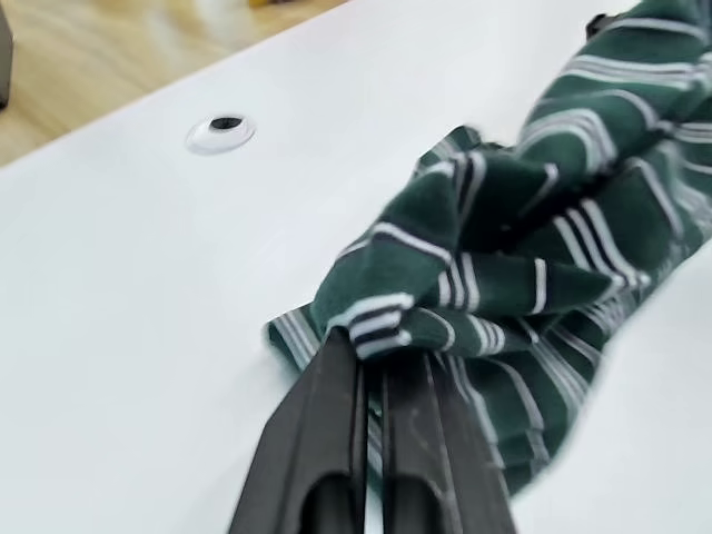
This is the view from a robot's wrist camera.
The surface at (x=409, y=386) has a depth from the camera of 0.06 metres.
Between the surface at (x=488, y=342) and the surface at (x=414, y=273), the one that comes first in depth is the surface at (x=414, y=273).
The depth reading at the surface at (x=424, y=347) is 0.07 metres.
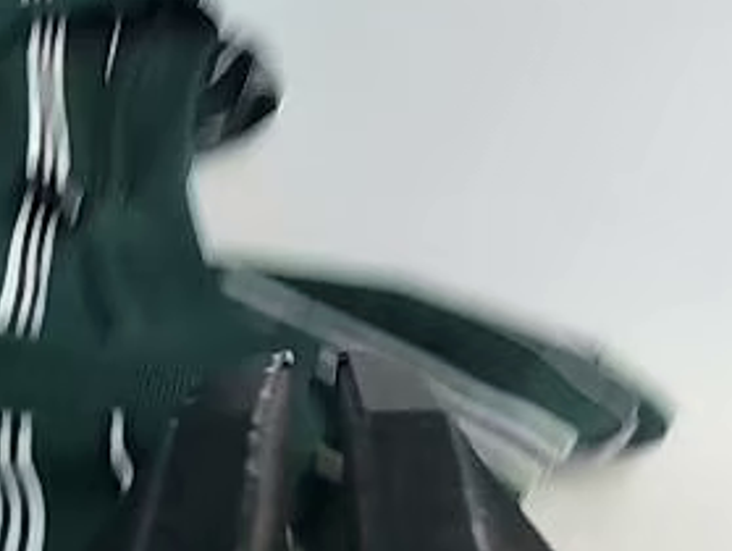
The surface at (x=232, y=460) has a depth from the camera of 0.07 metres.
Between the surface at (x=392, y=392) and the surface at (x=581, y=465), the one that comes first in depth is the surface at (x=392, y=392).
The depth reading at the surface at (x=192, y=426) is 0.07 metres.
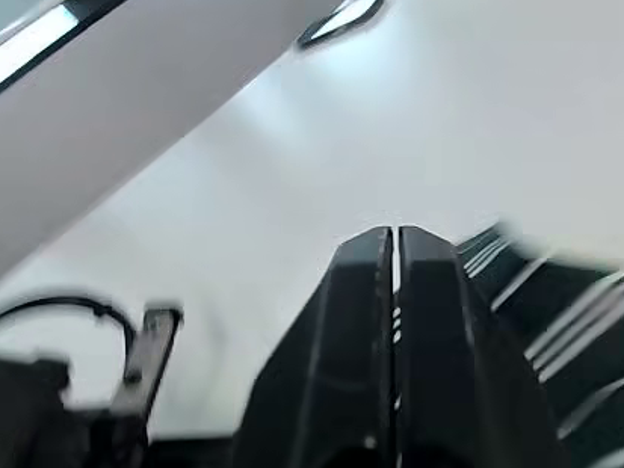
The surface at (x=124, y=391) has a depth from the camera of 0.17 metres.
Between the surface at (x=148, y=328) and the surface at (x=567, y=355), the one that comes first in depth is the surface at (x=567, y=355).
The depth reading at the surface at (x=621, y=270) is 0.15 metres.
